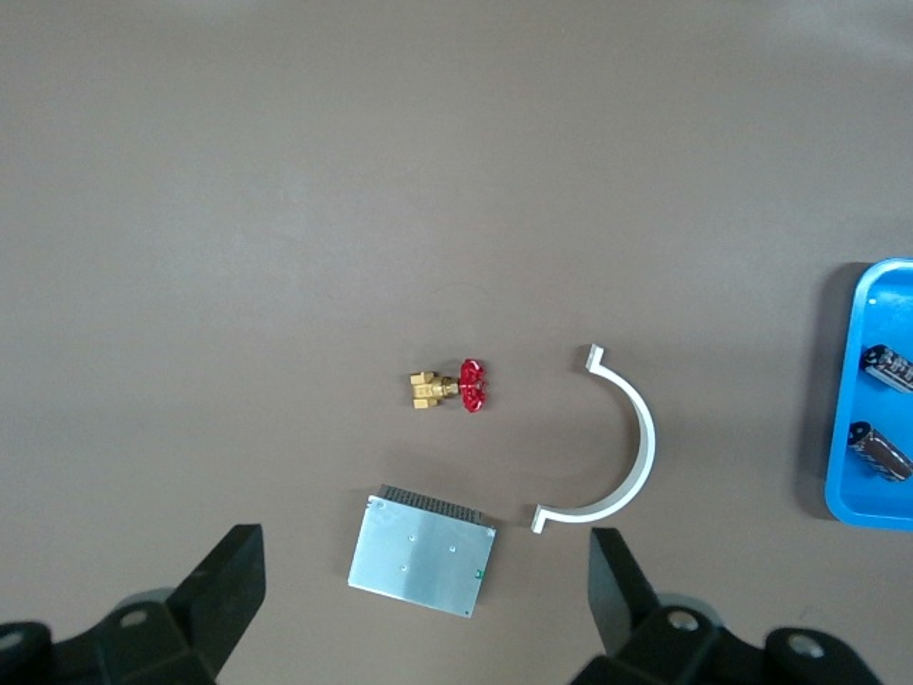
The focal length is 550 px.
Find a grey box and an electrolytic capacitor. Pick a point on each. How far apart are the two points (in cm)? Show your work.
Grey box: at (422, 550), depth ~ 54.8 cm
Electrolytic capacitor: at (886, 455), depth ~ 53.4 cm
Offset across the image ~ 46.2 cm
Depth offset = 54.8 - 53.4 = 1.4 cm
Distance = sqrt(offset across the image**2 + depth offset**2) = sqrt(46.2**2 + 1.4**2) = 46.2 cm
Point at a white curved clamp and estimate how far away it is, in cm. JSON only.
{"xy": [629, 488], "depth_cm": 55.1}
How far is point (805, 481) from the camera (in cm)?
56.8
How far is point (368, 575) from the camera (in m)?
0.552
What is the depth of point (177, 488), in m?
0.590
